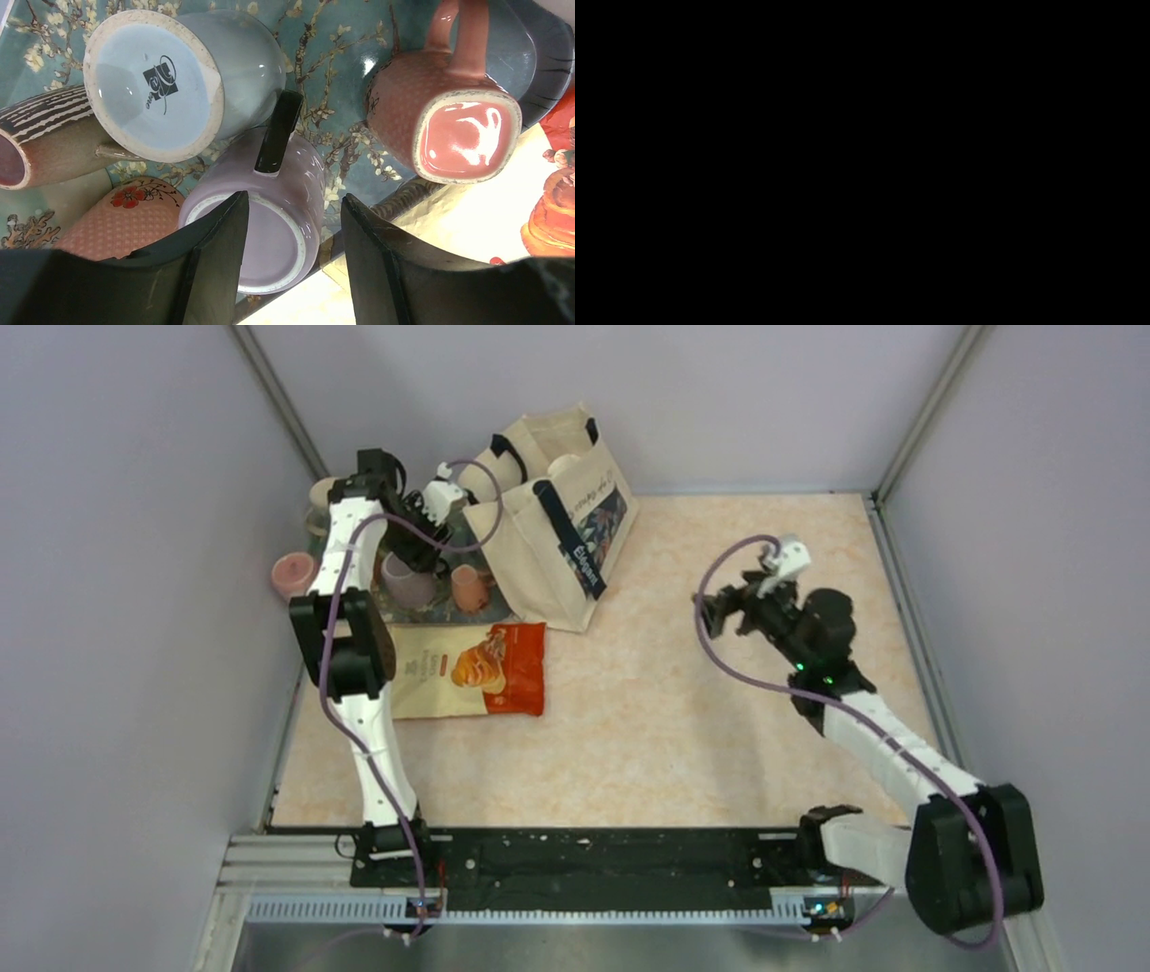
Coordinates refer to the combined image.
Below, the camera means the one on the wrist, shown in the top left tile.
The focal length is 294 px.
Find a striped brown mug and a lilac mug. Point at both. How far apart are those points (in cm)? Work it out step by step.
Striped brown mug: at (44, 145), depth ≈ 17.1 cm
Lilac mug: at (279, 237), depth ≈ 15.7 cm
Difference in the image plane ≈ 14.8 cm
Depth difference = 17.1 - 15.7 = 1.4 cm
Straight-line distance = √(difference in the image plane² + depth difference²) = √(14.8² + 1.4²) = 14.9 cm
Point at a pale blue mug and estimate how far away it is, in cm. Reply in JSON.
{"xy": [156, 83], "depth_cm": 13.4}
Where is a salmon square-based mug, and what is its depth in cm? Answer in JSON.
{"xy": [450, 118], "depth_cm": 12.2}
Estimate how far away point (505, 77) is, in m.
0.19
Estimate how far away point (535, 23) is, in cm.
17.5
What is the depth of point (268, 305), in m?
0.31
